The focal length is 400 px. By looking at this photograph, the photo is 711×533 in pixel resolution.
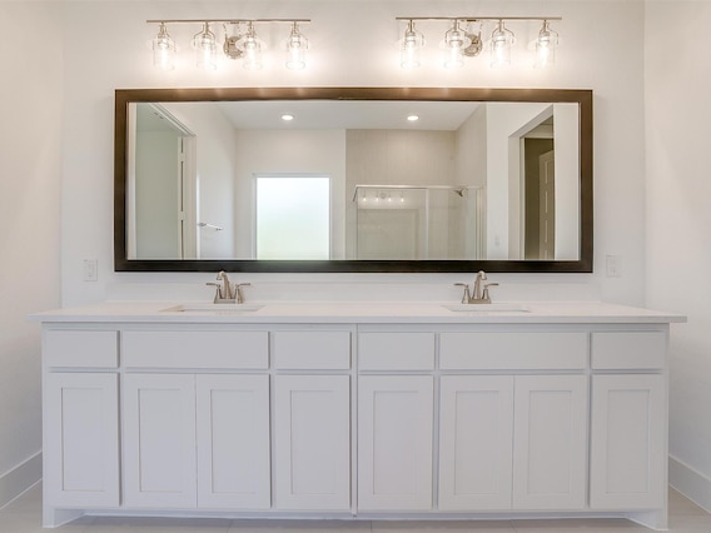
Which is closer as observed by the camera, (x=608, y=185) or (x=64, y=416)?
(x=64, y=416)

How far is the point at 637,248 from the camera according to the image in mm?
2080

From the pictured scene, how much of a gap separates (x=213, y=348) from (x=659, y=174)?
2295mm

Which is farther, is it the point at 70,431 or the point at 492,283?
the point at 492,283

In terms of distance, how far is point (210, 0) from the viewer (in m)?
2.06

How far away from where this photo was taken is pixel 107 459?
1.58 meters

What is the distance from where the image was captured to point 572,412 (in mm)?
1570

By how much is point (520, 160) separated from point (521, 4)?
82 centimetres

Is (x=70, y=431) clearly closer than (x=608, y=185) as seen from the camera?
Yes

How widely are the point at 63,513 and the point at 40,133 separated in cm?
176

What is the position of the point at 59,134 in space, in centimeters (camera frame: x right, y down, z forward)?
(-154, -69, 207)

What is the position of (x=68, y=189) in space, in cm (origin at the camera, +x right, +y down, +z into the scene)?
(-151, -41, 209)

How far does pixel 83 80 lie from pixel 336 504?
2.40 meters

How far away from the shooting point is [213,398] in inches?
61.9

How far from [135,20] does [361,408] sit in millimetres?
2255

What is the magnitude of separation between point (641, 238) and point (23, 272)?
3.10m

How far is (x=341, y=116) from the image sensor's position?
206cm

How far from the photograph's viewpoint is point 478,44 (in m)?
2.00

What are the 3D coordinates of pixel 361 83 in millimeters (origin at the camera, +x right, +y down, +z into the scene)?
(30, -965, 2078)

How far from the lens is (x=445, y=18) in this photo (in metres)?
2.02

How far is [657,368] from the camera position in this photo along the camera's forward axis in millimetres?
1579
